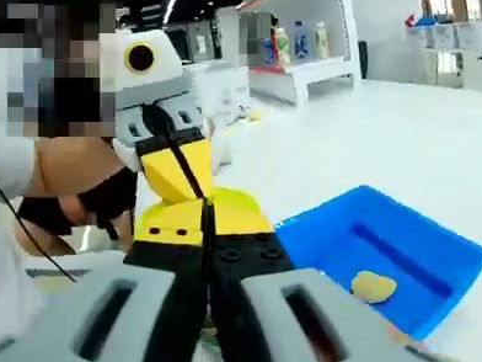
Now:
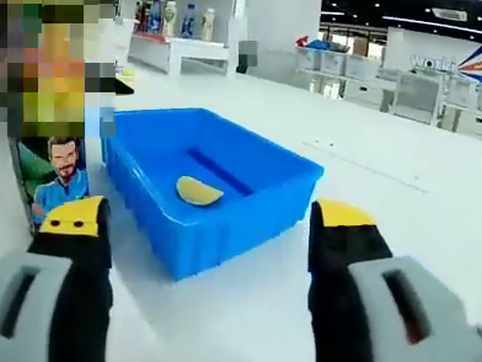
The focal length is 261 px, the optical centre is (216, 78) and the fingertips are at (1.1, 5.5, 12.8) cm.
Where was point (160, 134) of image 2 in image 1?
[326, 226]
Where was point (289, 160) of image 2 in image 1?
[457, 247]
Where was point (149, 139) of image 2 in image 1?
[316, 235]
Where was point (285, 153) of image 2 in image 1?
[453, 238]
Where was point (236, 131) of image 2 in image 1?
[399, 210]
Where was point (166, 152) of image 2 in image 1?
[334, 239]
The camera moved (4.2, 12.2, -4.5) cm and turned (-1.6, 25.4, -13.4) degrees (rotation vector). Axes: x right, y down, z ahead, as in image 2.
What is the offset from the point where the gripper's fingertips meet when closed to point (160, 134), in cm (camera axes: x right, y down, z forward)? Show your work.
In image 1: (326, 226)
Lens distortion: too large to triangulate
Estimated depth: about 36.3 cm
Right of the camera: about -8.1 cm
Down from the camera: about 8.1 cm
From the fingertips = (right, down, depth) - fingertips = (-8.1, 8.1, 36.3) - (1.1, 5.5, 12.8) = (-9.2, 2.6, 23.5) cm
Is that point where the fingertips would close? no
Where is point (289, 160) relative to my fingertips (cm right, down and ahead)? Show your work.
In image 1: (457, 247)
Lens distortion: too large to triangulate
Estimated depth: about 26.1 cm
Right of the camera: about 7.8 cm
Down from the camera: about 8.8 cm
From the fingertips = (right, down, depth) - fingertips = (7.8, 8.8, 26.1) - (1.1, 5.5, 12.8) = (6.7, 3.3, 13.3) cm
Is that point where the fingertips would close? no
